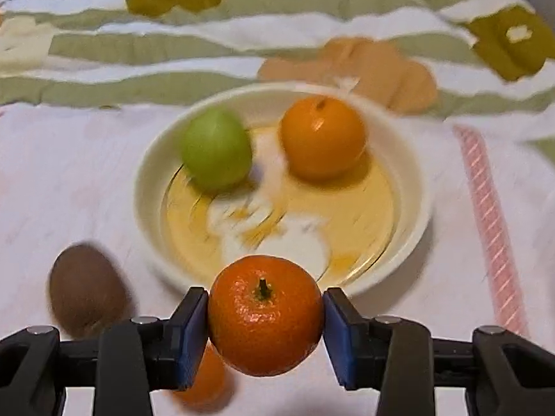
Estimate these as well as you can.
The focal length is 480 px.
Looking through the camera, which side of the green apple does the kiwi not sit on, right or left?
Right.
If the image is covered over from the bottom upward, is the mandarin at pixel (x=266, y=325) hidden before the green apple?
Yes.
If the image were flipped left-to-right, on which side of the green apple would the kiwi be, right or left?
Right.
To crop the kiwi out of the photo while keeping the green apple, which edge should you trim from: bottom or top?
Bottom.
